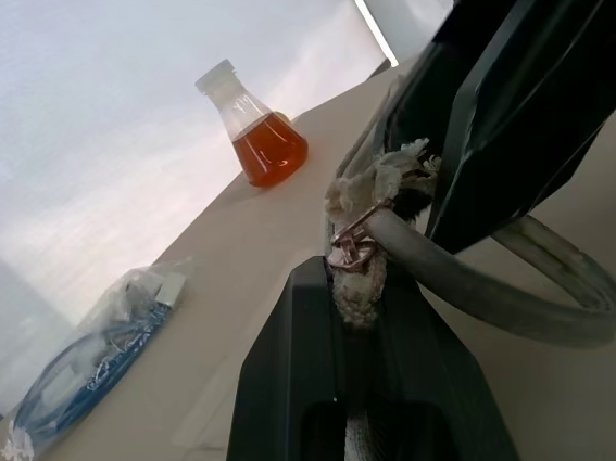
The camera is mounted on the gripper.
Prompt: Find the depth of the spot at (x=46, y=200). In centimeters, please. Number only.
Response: 70.1

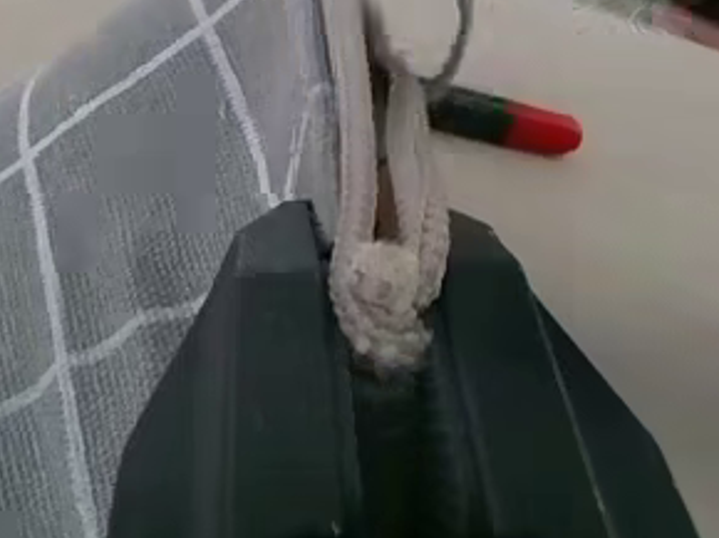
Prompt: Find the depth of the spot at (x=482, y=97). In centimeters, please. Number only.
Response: 39.3

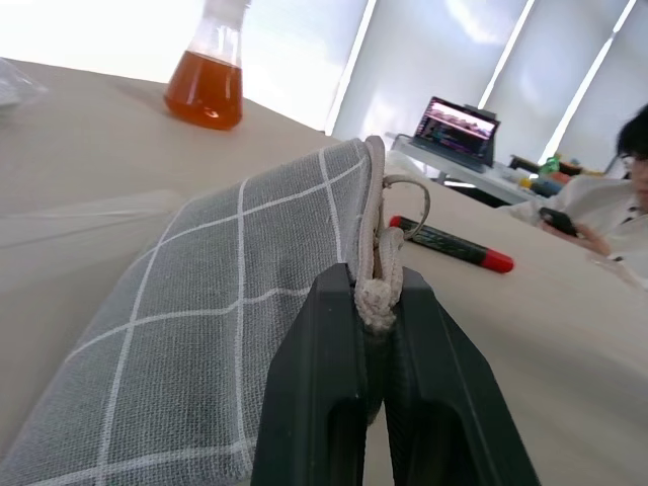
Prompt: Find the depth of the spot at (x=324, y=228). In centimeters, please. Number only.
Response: 12.1

